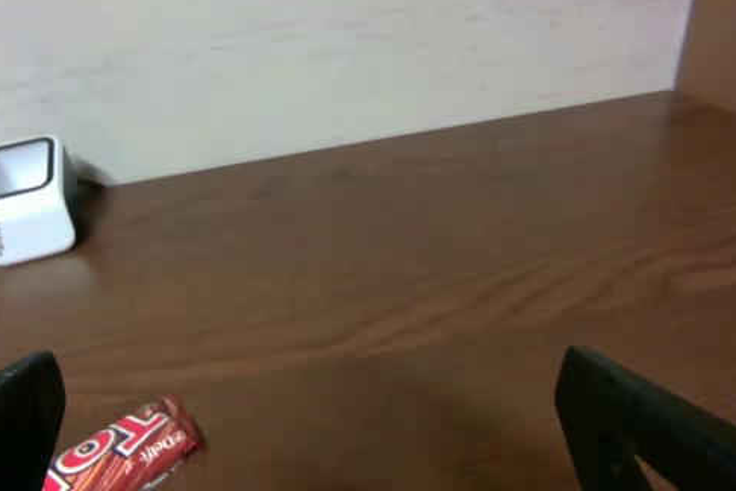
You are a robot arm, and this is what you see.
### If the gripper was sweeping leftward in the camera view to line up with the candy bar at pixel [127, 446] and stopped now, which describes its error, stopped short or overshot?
Stopped short

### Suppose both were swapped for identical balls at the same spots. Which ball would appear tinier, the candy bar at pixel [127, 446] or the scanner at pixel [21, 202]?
The scanner

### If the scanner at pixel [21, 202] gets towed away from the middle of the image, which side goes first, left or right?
Left

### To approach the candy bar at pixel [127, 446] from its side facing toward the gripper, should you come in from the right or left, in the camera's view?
Right

